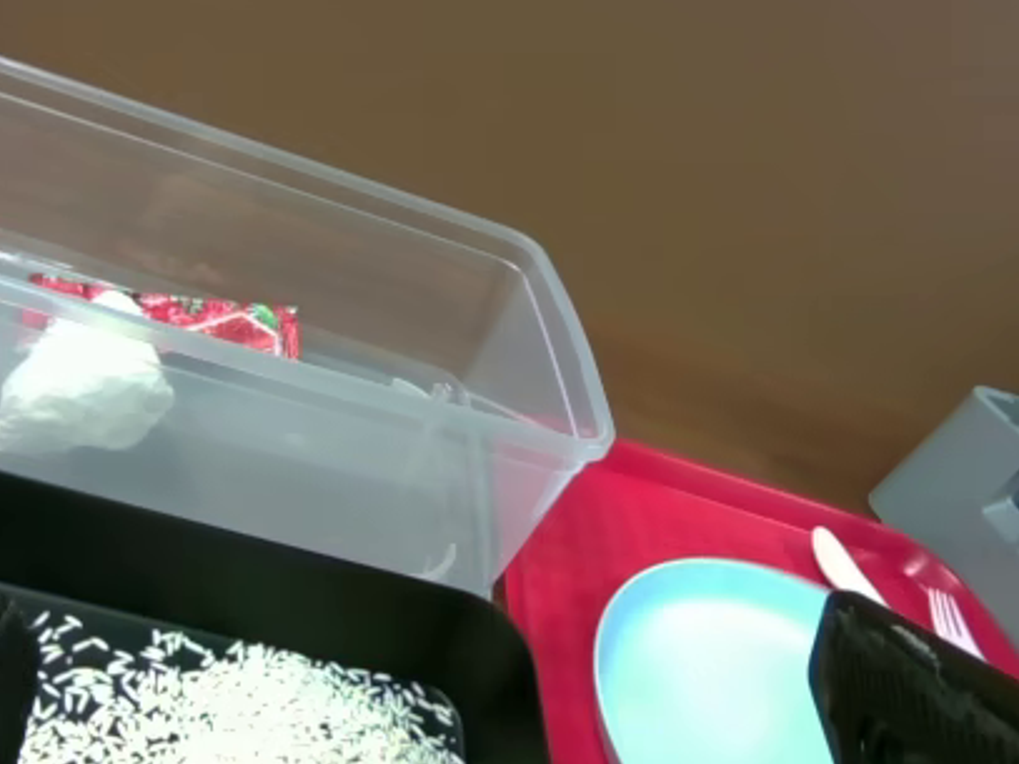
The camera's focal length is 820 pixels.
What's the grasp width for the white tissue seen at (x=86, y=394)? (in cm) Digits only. 5.4
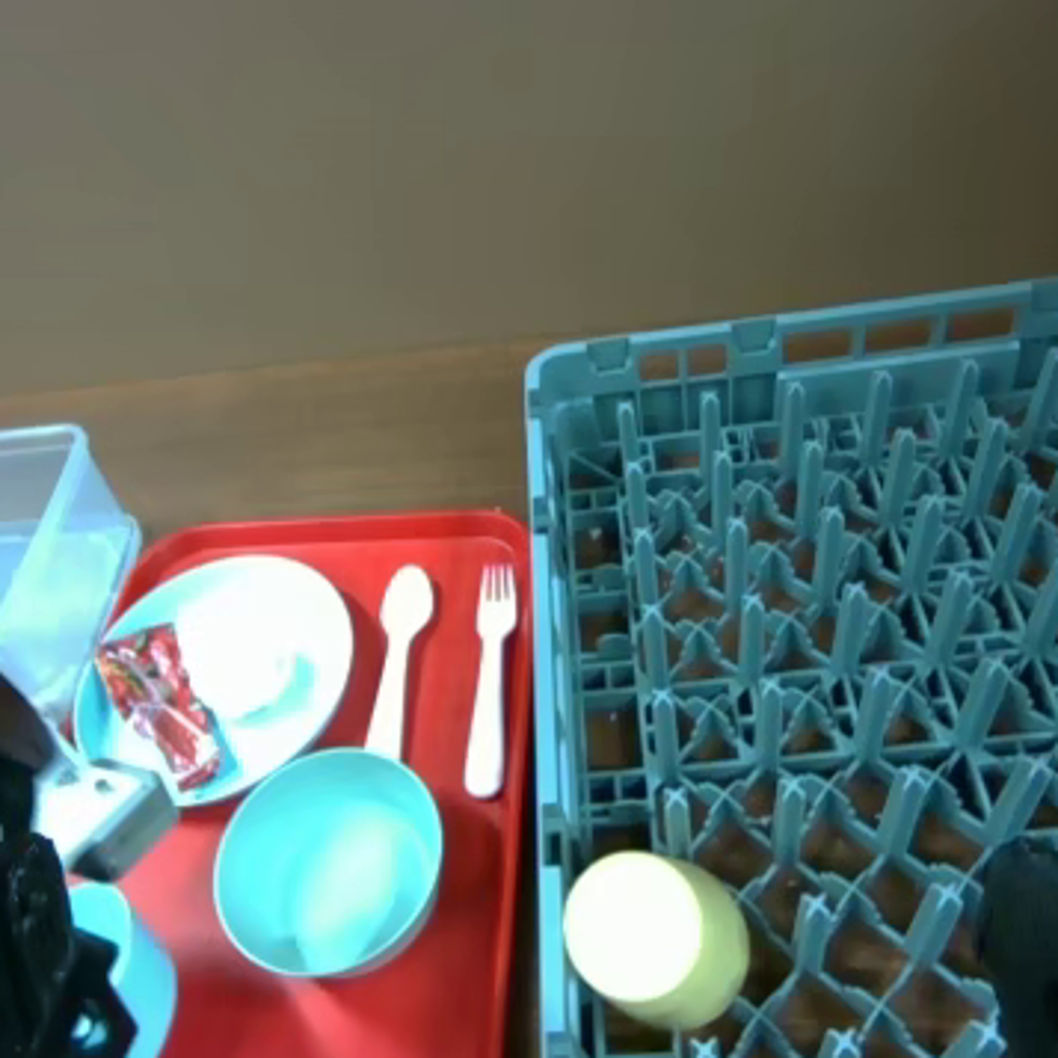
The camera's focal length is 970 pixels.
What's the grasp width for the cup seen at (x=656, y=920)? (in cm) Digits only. 8.3
